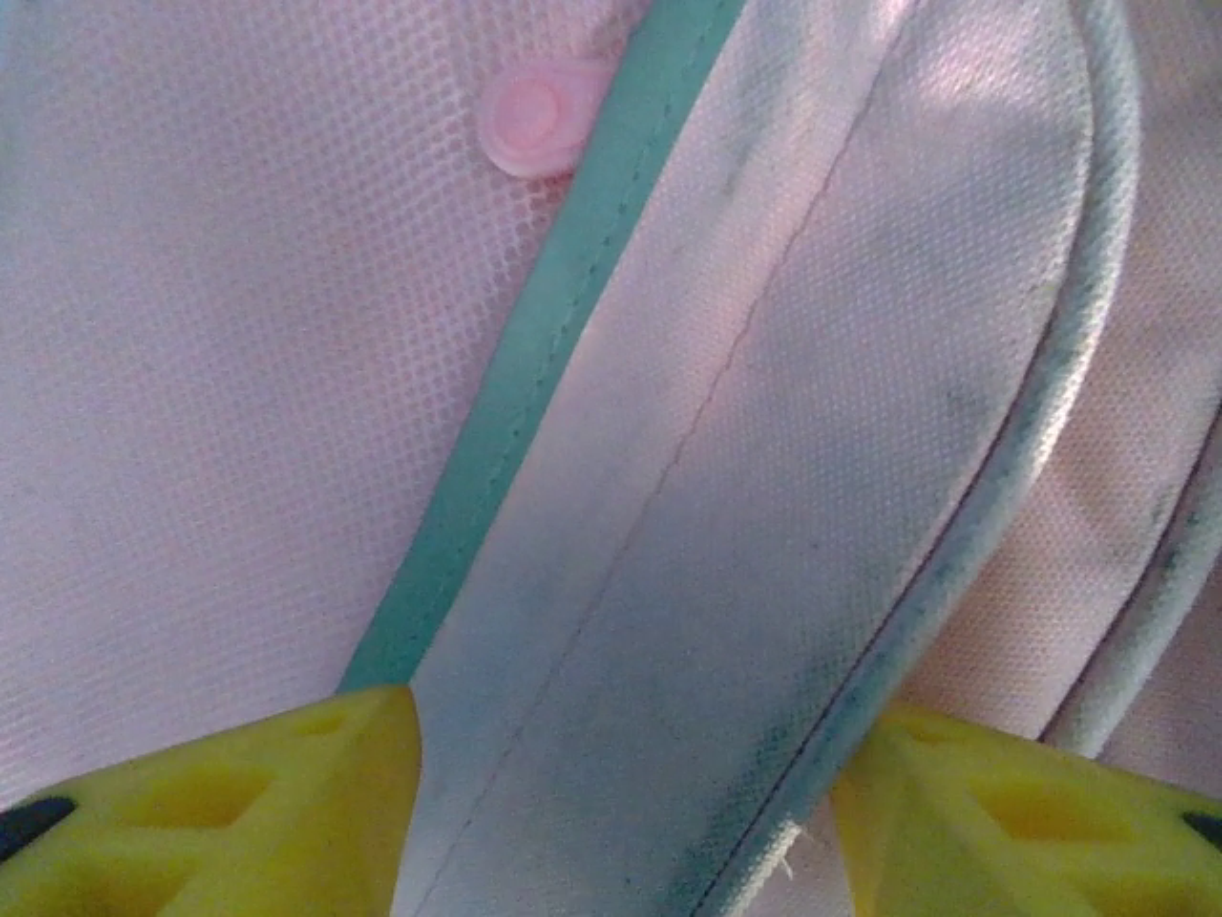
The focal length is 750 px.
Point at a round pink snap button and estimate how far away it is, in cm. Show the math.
Location: (539, 115)
Endpoints: (512, 174), (557, 58)
Apparent size = sqrt((557 - 512)**2 + (174 - 58)**2) = 124 px
Physical size ~ 1.4 cm
Depth = focal length * physical size / apparent size = 750 * 1.4 / 124 = 8.5 cm
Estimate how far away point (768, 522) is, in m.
0.09
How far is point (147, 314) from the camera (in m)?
0.11
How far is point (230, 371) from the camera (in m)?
0.11
